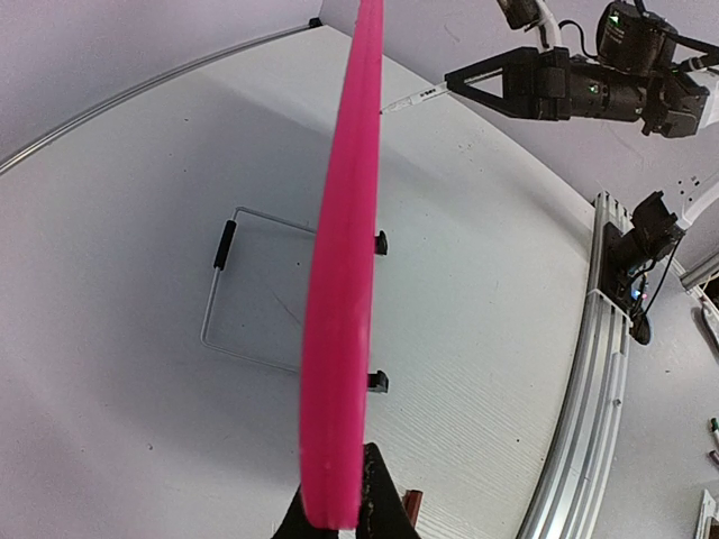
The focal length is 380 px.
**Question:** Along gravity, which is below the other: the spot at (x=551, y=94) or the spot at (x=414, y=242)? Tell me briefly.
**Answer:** It's the spot at (x=414, y=242).

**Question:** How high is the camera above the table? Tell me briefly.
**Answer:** The camera is at 0.328 m.

